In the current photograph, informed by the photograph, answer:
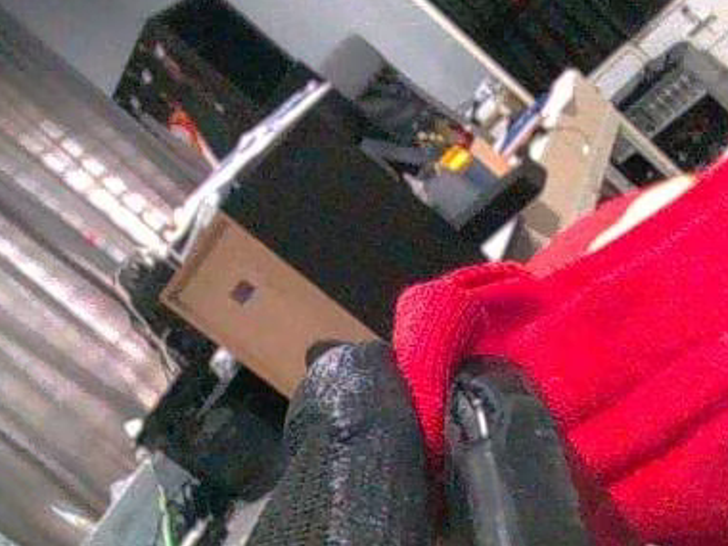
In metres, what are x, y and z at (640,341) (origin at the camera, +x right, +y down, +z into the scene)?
(0.037, 0.009, 0.104)

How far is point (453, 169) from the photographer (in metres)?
1.256

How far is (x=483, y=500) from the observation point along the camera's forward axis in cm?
6.5

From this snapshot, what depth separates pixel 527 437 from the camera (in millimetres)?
70

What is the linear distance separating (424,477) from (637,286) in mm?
51

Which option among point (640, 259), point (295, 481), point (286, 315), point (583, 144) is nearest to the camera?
point (295, 481)

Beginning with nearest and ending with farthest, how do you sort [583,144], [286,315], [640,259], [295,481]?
[295,481] < [640,259] < [286,315] < [583,144]

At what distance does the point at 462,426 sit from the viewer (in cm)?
7.5

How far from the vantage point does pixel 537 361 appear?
105 mm

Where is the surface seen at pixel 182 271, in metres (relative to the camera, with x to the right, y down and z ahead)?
(-0.238, -0.002, 1.023)

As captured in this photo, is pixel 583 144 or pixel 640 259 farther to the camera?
pixel 583 144

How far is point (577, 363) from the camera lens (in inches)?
4.13

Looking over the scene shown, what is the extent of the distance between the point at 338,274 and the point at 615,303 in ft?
2.866

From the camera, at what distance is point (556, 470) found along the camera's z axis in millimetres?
67

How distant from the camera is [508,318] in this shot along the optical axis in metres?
0.105

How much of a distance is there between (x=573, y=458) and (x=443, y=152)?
4.103ft

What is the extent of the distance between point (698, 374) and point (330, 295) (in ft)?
2.833

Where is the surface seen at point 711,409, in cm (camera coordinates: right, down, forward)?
(4.4, 1.7, 9.7)

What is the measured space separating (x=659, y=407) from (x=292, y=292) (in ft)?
2.909

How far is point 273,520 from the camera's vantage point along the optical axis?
0.068m

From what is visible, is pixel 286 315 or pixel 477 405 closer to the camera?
pixel 477 405

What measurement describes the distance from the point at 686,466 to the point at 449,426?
0.131 ft
